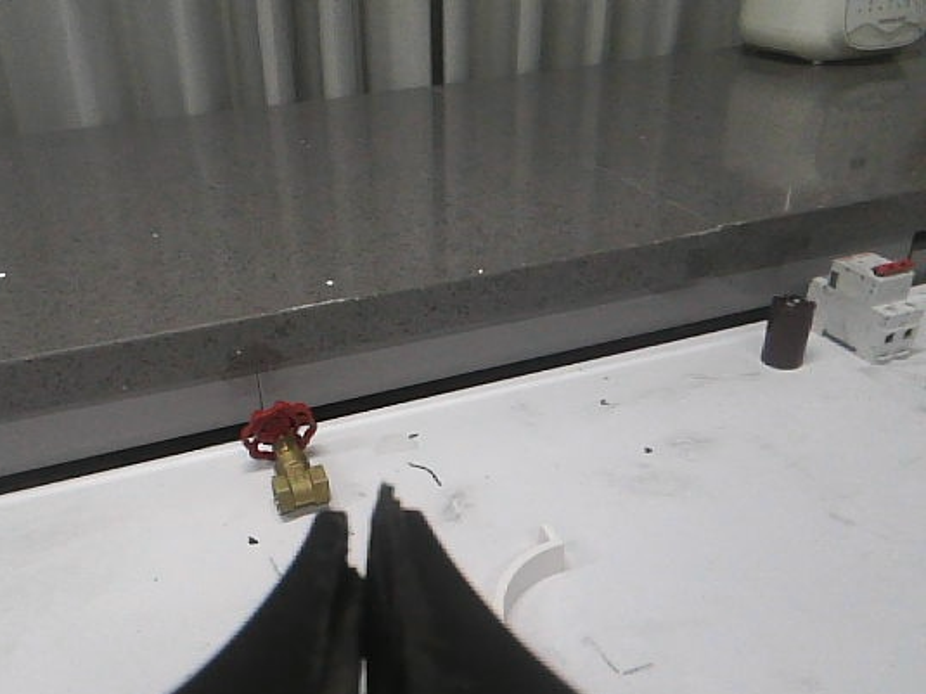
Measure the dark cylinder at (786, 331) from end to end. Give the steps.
Physical size ~ 5.5 cm
Edges: (778, 367), (795, 296)
Size in the image = sqrt((795 - 778)**2 + (367 - 296)**2) = 73 px
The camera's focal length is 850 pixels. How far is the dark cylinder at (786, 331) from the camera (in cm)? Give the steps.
Depth = focal length * physical size / size in the image = 850 * 5.5 / 73 = 64.0 cm
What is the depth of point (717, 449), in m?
0.576
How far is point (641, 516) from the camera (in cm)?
52.1
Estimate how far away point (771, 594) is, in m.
0.460
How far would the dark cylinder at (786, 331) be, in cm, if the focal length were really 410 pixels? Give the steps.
Depth = focal length * physical size / size in the image = 410 * 5.5 / 73 = 30.9 cm
